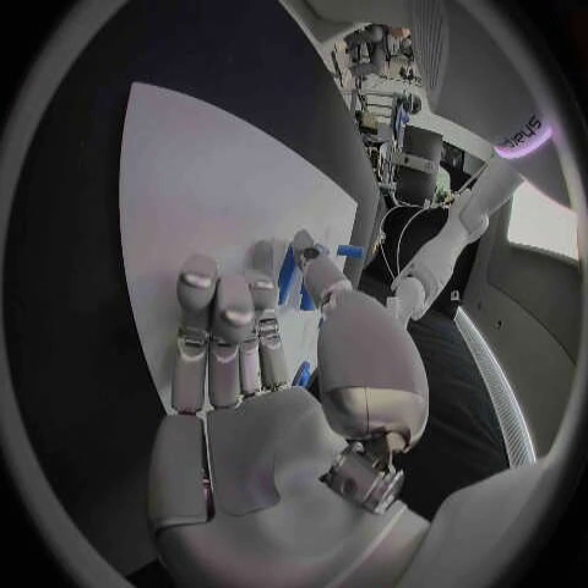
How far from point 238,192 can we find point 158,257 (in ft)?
0.20

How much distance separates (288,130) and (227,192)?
0.08m

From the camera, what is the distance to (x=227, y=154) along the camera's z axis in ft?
0.29

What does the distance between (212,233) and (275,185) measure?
6.5 cm

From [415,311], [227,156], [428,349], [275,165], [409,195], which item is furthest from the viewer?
[428,349]

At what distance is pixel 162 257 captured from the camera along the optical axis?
74 mm

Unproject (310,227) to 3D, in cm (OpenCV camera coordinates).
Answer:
(2.3, -6.3, 19.6)

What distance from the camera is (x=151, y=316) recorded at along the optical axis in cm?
7.5

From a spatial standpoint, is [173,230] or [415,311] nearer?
[173,230]

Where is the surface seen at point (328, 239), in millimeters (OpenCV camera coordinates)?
(58, -66, 249)

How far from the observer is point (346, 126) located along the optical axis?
20.3cm

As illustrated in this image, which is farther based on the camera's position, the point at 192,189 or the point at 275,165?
the point at 275,165

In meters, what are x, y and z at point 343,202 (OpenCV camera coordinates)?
(0.092, -0.126, 0.268)

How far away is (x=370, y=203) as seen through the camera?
477 millimetres

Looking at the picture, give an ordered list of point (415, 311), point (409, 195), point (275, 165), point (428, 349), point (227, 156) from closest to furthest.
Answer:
1. point (227, 156)
2. point (275, 165)
3. point (415, 311)
4. point (409, 195)
5. point (428, 349)

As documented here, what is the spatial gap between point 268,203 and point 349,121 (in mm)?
215

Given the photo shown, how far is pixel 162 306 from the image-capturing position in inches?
3.17

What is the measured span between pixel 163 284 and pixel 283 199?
11.4cm

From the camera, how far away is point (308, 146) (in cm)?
15.0

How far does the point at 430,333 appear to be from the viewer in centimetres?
153.8

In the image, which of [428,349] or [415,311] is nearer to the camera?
[415,311]

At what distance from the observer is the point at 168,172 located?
0.06 m
